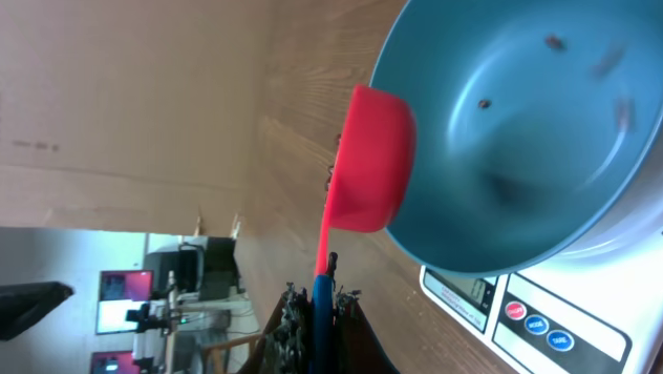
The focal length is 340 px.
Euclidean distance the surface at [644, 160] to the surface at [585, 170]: 8.8 cm.
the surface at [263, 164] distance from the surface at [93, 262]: 356.1 cm.
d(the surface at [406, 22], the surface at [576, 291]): 18.4 cm.
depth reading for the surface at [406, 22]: 21.4 cm.
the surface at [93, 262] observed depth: 344.5 cm.
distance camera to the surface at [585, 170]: 17.7 cm.
